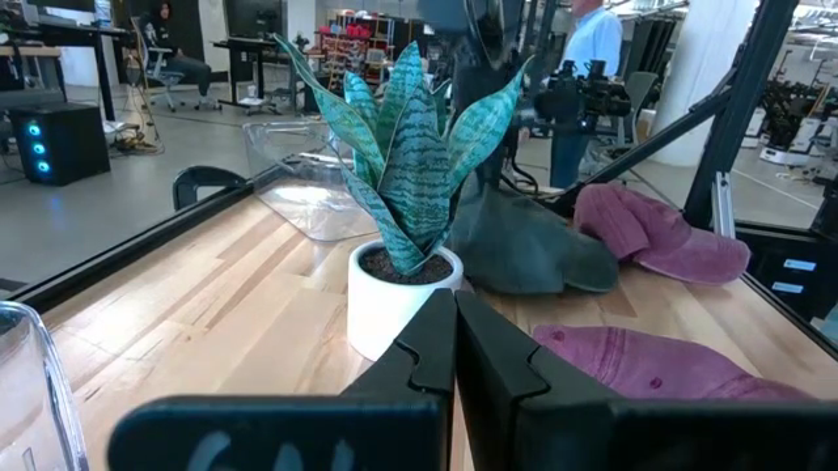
To get the small white pot at 385,302 onto the plant, is the required image direction down or up?
Answer: Up.
Which horizontal side of the robot's hand does the small white pot at 385,302 occupy in the photo?
Answer: Left.
which way do i move the gripper sideways to get away from the plant?
Answer: Right.
